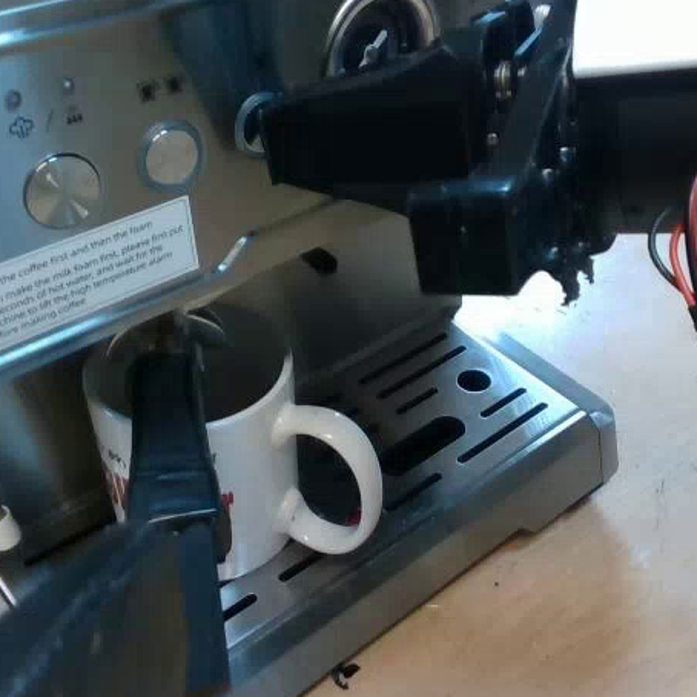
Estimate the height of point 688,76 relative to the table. It's 319 millimeters up.
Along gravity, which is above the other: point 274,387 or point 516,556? Point 274,387 is higher.
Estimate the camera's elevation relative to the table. It's 393 millimeters up.
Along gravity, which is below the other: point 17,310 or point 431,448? Point 431,448 is lower.
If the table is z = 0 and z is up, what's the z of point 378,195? It's 268 millimeters up.
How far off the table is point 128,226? Its height is 258 millimeters.
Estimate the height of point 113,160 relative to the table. It's 277 millimeters up.
